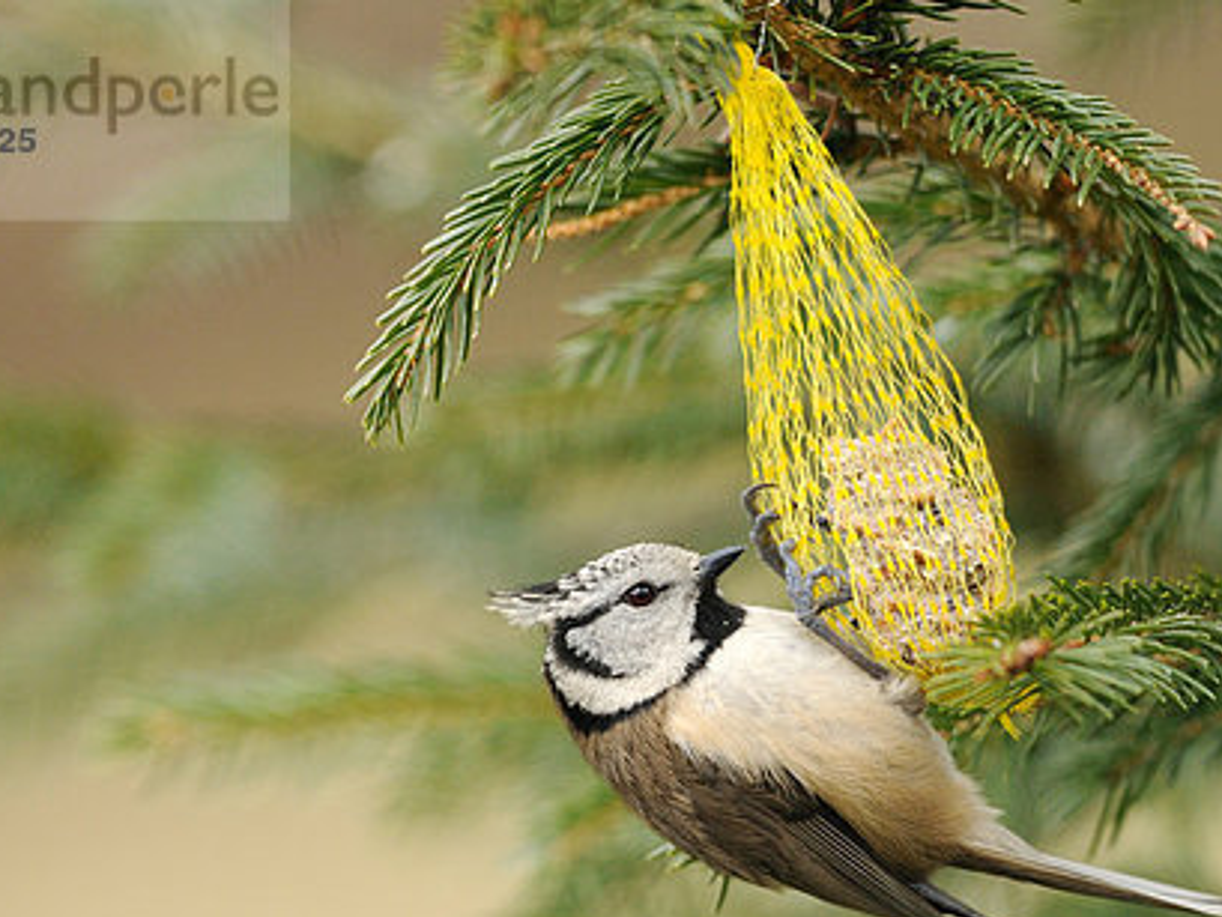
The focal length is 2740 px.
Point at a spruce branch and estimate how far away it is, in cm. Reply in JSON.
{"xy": [497, 243], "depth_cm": 38.3}
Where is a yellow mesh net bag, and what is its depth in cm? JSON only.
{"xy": [855, 395], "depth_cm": 44.1}
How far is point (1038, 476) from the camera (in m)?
0.580
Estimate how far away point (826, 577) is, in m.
0.446
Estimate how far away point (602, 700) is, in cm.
45.7
